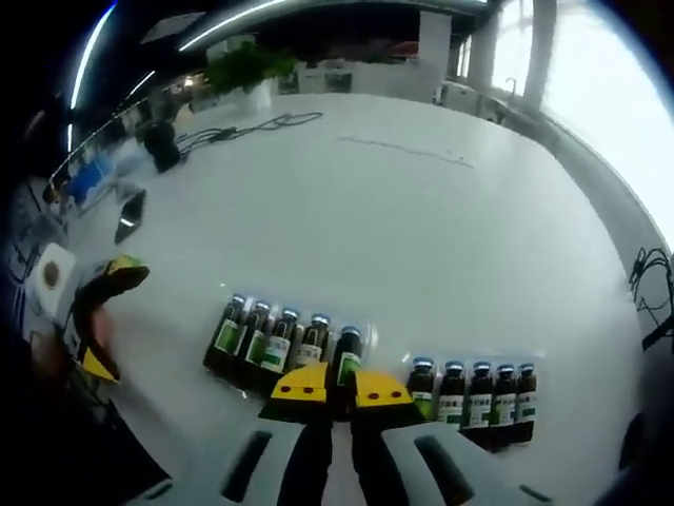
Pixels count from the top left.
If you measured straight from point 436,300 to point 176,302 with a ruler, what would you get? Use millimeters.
Around 263 millimeters
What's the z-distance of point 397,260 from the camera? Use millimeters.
Around 217 millimeters
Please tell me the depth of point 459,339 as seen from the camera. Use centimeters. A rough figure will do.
Around 16 centimeters
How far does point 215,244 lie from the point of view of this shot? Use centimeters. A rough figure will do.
Around 24 centimeters
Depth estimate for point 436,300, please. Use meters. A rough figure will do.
Around 0.19 meters
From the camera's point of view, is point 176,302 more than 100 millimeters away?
Yep
